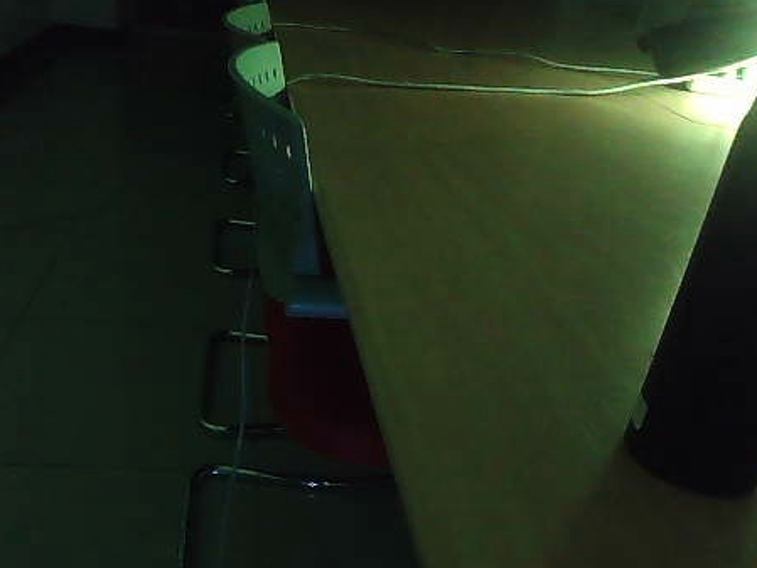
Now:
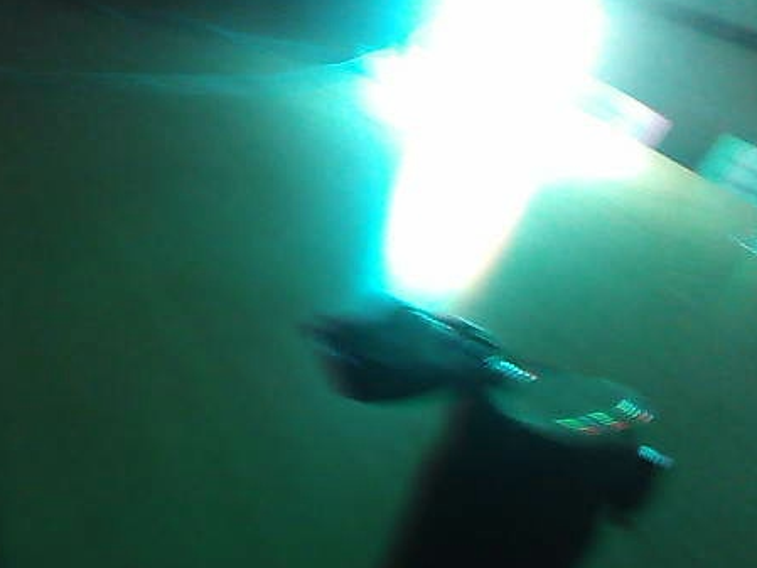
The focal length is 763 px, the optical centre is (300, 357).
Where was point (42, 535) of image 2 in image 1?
[383, 294]
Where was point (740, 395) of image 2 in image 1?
out of view
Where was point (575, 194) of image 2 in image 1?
out of view
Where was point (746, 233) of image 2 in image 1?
out of view
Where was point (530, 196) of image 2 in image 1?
out of view
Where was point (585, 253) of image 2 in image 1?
out of view
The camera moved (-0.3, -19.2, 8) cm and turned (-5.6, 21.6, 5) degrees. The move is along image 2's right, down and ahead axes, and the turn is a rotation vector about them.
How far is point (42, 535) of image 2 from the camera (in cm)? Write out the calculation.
Match in image 1: (383, 294)
Lens distortion: small
Without the rotation = (383, 294) rotated by (5.6, -21.6, -5) degrees = (80, 220)
Disparity in y = 220 - 535 = -315 px
Pixels from centre = 220 - 357 = -137 px
Depth = (focal length × move down - pixels from centre × move ahead) / disparity = (763 × (-19.2) - (-137) × 8) / (-315) = (-14649.6 - (-1096)) / (-315) = -13553.6 / (-315) = 43.0 cm
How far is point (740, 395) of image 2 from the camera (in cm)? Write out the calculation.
Match in image 1: out of view, so can't triangulate
Depth ≈ 70.3 cm
